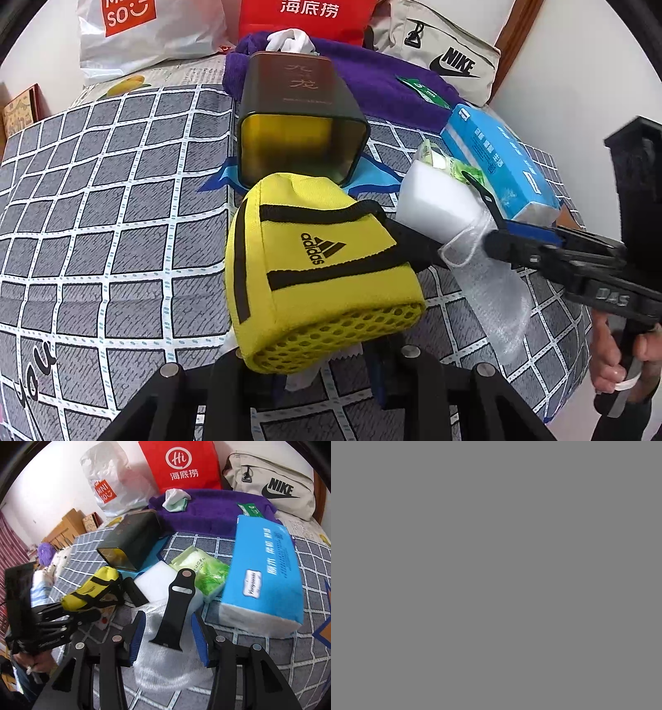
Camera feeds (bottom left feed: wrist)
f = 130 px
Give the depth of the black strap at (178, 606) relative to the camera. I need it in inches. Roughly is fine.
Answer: Maybe 5 inches.
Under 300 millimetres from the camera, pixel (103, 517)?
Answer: no
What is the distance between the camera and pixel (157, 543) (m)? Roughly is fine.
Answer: Its depth is about 0.25 metres.
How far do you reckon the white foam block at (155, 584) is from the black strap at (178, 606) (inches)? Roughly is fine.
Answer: 2 inches or so.
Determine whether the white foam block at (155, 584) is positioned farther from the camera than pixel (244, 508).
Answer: no
